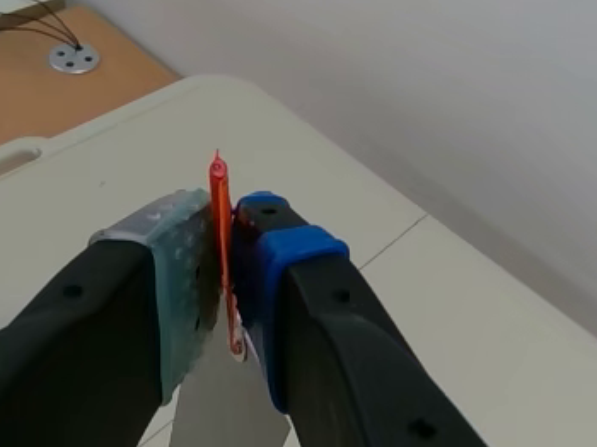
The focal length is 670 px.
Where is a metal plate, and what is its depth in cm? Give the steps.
Pixel: (70, 60)
Endpoints: (50, 57), (99, 61)
Size in pixels = sqrt((99 - 50)^2 + (61 - 57)^2) = 49 px
Physical size: about 7.3 cm
Depth = focal length * physical size / size in pixels = 670 * 7.3 / 49 = 99.8 cm
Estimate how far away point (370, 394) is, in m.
0.07
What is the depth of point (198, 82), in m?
0.67
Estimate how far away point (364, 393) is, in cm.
7.0
